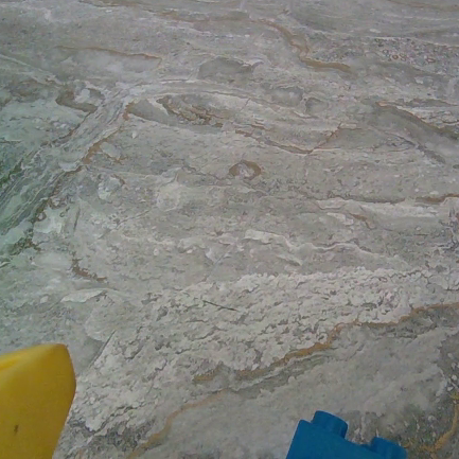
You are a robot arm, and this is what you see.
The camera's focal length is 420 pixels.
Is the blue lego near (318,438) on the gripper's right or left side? Right, as far as I can tell.
